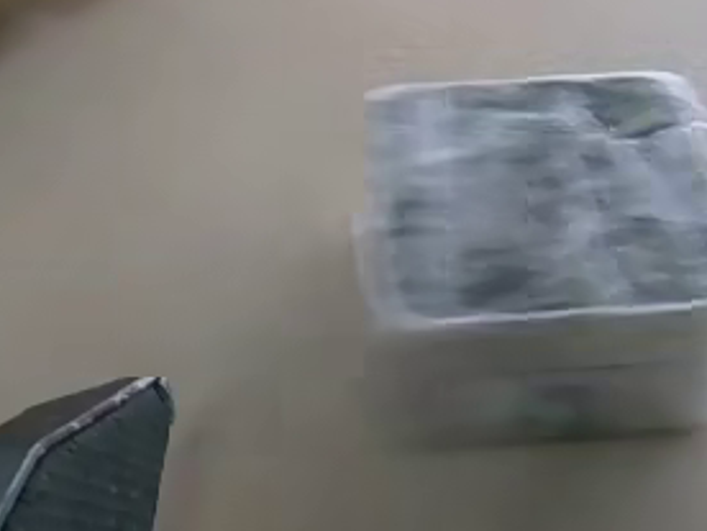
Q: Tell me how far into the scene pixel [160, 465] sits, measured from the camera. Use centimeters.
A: Roughly 9.6 centimeters.
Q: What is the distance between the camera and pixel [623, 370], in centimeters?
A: Roughly 11.5 centimeters.
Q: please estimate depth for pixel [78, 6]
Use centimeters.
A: Roughly 18.8 centimeters.
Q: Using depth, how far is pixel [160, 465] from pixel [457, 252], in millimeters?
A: Roughly 41 millimeters.
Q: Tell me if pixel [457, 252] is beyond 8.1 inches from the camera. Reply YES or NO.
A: NO.
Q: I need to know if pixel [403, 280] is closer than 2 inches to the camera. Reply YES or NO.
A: NO.
